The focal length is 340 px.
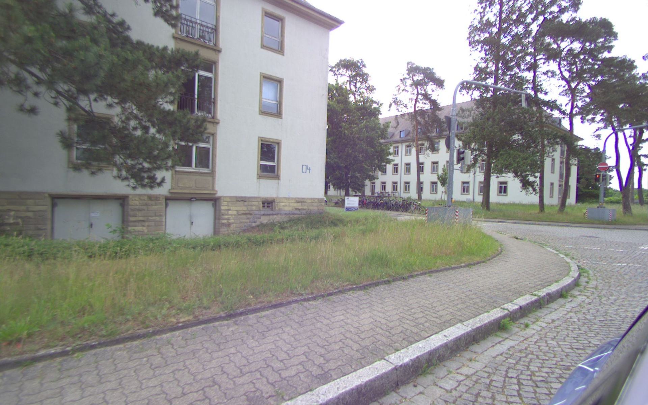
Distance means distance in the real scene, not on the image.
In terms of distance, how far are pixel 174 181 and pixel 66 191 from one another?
410cm

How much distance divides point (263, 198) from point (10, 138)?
35.1 feet

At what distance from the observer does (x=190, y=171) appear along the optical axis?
642 inches

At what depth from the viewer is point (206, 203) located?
17.2 meters

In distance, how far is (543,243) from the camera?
1190 cm

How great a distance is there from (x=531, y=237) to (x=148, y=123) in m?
14.9

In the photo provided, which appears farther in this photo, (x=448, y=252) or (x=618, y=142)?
(x=618, y=142)

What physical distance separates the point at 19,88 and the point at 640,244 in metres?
18.1

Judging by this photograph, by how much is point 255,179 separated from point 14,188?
991 cm

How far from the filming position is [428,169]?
61.2 m

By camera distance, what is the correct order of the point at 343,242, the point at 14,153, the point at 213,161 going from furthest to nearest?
the point at 213,161 > the point at 14,153 > the point at 343,242

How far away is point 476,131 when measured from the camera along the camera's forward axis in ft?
88.6

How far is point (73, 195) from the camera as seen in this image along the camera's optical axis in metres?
13.6

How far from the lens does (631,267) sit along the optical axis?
7.78m

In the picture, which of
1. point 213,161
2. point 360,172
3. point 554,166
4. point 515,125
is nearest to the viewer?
point 213,161

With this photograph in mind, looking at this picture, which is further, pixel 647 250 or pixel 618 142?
pixel 618 142

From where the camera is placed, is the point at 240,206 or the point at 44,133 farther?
the point at 240,206

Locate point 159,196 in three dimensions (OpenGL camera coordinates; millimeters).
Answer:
(-7372, 100, -15449)

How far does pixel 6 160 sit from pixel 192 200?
696 cm

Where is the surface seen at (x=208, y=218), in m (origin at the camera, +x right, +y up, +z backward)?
(-5.77, -0.98, -17.33)

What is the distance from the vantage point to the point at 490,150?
87.3 feet

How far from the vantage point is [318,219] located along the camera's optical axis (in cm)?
1918

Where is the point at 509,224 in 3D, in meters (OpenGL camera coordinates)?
(10.68, -1.39, -18.87)
